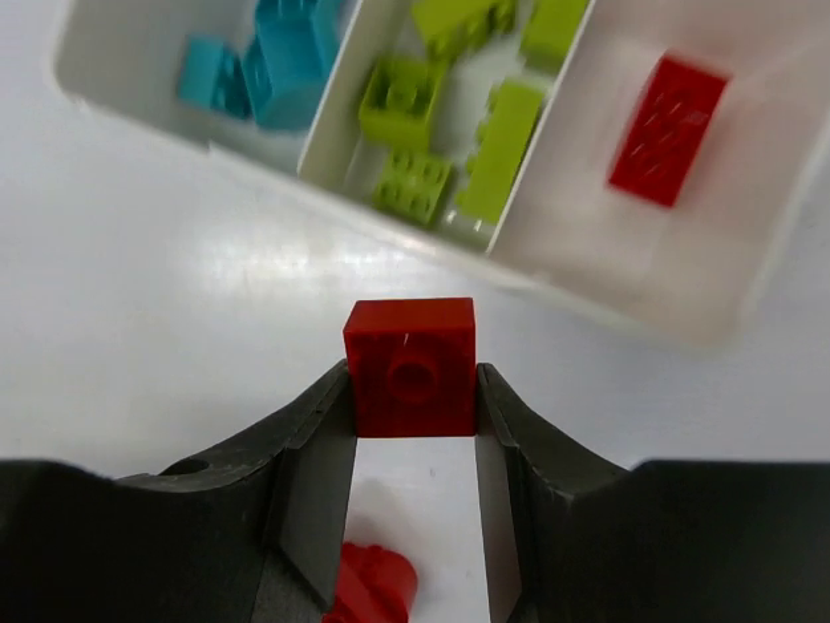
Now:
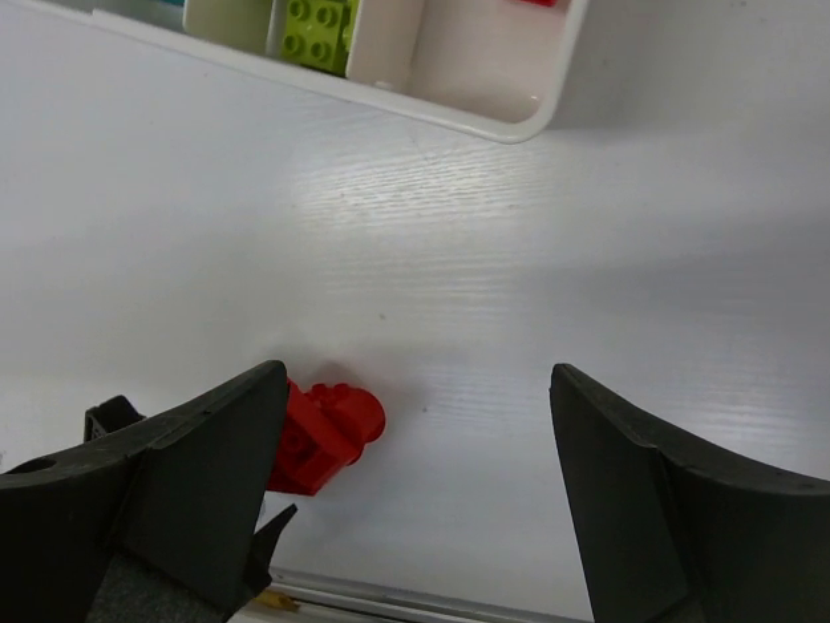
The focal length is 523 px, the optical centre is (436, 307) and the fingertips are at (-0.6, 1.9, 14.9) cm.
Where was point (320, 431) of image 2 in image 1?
[361, 603]
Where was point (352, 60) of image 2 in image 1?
[495, 240]
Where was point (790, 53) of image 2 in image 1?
out of view
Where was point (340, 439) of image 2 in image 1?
[383, 616]
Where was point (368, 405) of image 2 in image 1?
[407, 576]
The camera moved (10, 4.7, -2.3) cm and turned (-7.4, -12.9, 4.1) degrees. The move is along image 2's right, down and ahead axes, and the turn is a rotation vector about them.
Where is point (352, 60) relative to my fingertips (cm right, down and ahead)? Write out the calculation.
Same point in image 1: (495, 240)
Lens distortion: small
With the camera's turn undone = (495, 240) rotated by (7.4, 12.9, -4.1) degrees = (615, 155)
Disparity in x = 615 − 352 = 263 px
Pixels from centre = 615 − 436 = 179 px
Depth = (focal length × move right − pixels from centre × move ahead) ÷ disparity = (523 × 10 − 179 × (-2.3)) ÷ 263 = (5230 − (-411.7)) ÷ 263 = 5641.7 ÷ 263 = 21.5 cm
Right of the camera = (x − centre x) × depth ÷ focal length = (352 − 436) × 21.5 ÷ 523 = -3.5 cm
Down from the camera = (y − centre y) × depth ÷ focal length = (60 − 307) × 21.5 ÷ 523 = -10.2 cm
Offset = (right, down, depth) − fingertips = (-3.5, -10.2, 21.5) − (-0.6, 1.9, 14.9) = (-2.9, -12.1, 6.6) cm
Would the fingertips close on that exact spot? no
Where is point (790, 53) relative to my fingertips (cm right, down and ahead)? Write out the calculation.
Same point in image 1: out of view, so can't triangulate
Depth by eye ≈ 21.9 cm
Right of the camera ≈ 15.0 cm
Down from the camera ≈ -10.8 cm
Offset = (right, down, depth) − fingertips = (15.0, -10.8, 21.9) − (-0.6, 1.9, 14.9) = (15.6, -12.7, 7.0) cm
Would the fingertips close on that exact spot? no
